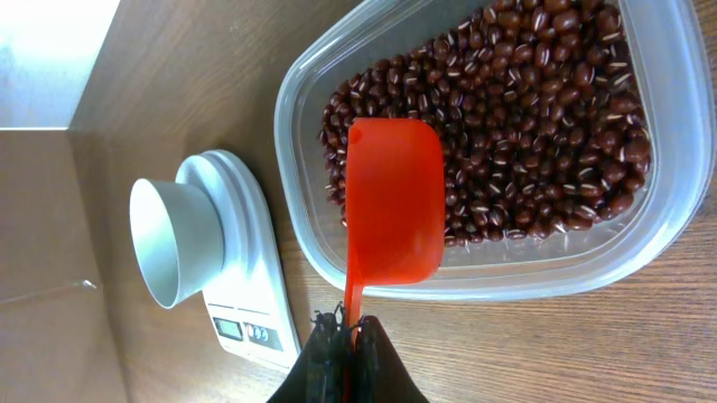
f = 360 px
Point (509,345) — depth (centimetres)?
I'd estimate 19.9 cm.

Estimate the camera's range to point (463,376). Answer in centimetres.
I'd estimate 22.2 cm.

Point (161,76) and point (612,303): which of them is farther from the lens?
The farther one is point (161,76).

Depth reading at point (159,57) (centimetres)?
Roughly 47.3 cm from the viewpoint.

